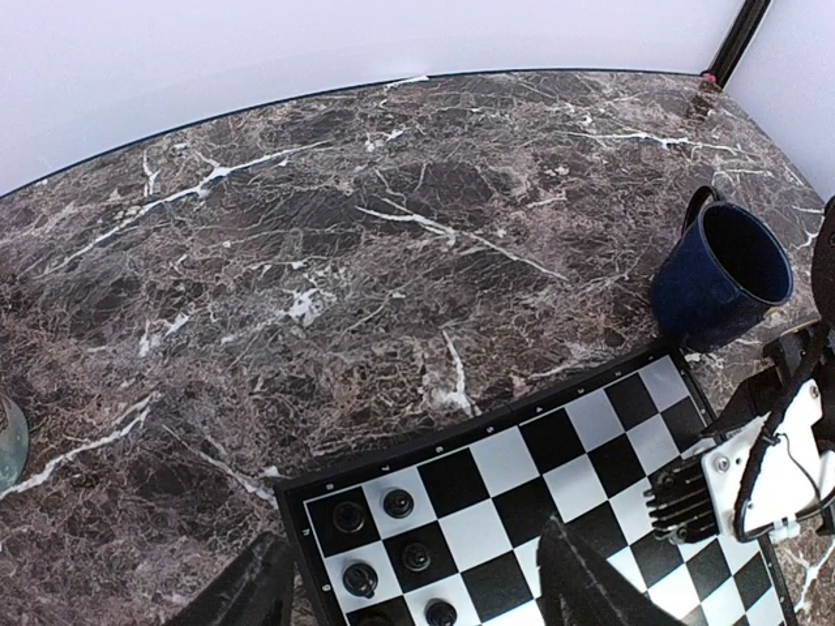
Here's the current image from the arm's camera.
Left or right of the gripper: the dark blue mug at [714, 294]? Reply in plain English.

The dark blue mug at [714, 294]? right.

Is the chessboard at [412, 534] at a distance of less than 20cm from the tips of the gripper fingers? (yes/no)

Yes.

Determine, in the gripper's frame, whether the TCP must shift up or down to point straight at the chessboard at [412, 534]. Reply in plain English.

Go down.

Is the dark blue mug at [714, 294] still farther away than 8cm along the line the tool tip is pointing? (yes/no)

Yes.

